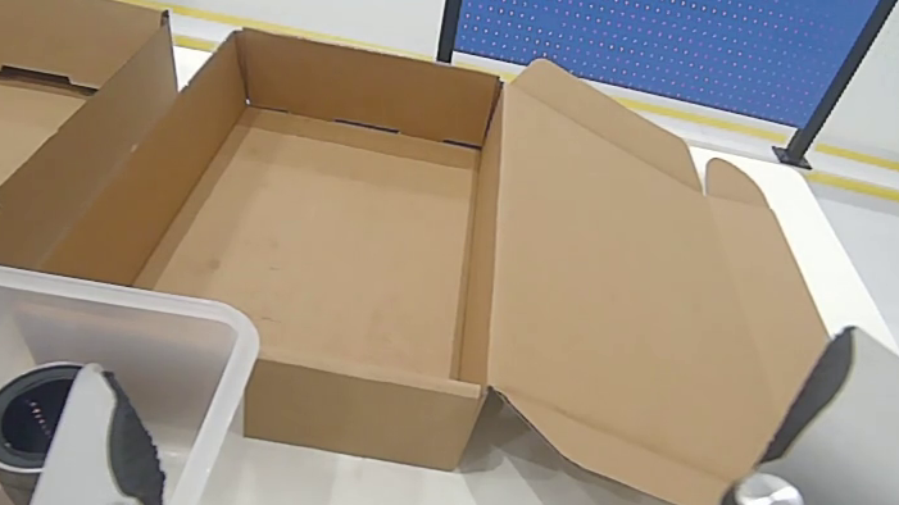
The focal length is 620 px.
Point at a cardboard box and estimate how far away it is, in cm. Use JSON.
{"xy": [420, 235], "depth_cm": 43.5}
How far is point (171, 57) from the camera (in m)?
0.48
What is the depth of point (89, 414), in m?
0.10
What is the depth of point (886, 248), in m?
2.03
